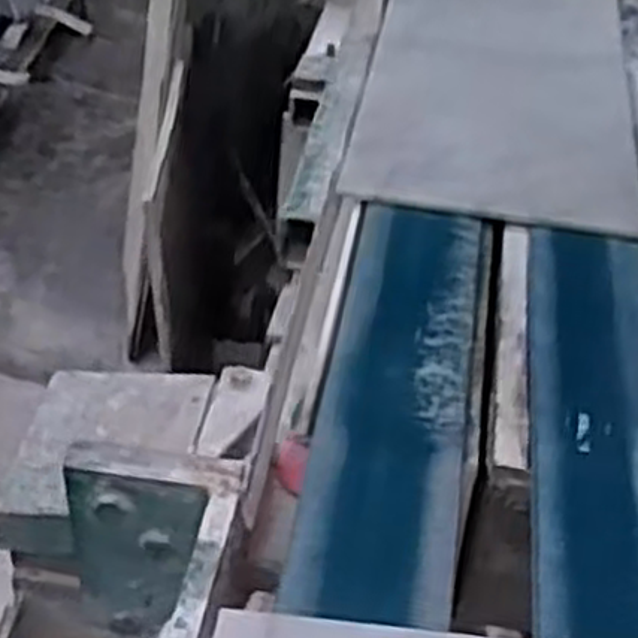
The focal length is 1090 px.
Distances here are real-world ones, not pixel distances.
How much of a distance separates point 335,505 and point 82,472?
19.7 centimetres

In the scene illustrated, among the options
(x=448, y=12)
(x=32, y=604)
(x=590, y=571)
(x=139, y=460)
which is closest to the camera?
(x=590, y=571)

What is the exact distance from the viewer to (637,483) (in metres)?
0.766

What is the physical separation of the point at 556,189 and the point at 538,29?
0.379 m

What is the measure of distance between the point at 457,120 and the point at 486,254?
9.81 inches

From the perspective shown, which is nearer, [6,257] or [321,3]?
[321,3]

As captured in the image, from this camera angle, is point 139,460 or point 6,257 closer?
point 139,460

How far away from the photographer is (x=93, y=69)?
268.5 cm

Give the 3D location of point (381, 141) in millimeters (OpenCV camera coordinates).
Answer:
(65, -178, 1128)

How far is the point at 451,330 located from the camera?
0.897 metres

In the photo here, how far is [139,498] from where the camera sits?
81.5 cm

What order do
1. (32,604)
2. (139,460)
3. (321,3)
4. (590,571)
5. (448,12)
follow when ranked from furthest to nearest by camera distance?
(321,3) > (448,12) > (32,604) > (139,460) > (590,571)

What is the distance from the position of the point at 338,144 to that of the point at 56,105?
4.804ft

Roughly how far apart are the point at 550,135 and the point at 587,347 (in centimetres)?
36.0

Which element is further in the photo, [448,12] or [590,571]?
[448,12]

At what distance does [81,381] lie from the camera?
135.1 centimetres

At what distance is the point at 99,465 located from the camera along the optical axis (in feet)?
2.654

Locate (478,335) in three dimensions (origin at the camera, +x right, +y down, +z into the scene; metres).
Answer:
(0.134, 0.014, 0.904)

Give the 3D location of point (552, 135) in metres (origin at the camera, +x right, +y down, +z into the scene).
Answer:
(0.249, -0.194, 1.175)

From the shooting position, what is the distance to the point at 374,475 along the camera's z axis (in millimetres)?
768

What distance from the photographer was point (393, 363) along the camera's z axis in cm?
86.3

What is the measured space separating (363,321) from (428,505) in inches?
8.30

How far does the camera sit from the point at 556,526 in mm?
728
